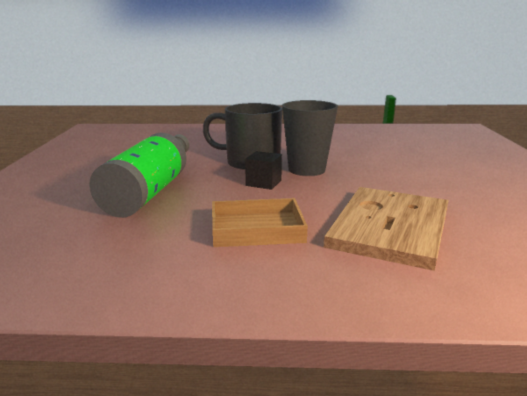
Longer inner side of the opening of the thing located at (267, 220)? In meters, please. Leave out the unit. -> 0.090
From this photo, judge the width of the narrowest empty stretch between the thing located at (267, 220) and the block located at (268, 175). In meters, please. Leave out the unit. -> 0.078
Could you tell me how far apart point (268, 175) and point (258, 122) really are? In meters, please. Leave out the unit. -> 0.095
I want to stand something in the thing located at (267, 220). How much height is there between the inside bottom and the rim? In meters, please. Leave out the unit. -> 0.016
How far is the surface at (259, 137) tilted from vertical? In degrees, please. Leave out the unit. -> 1
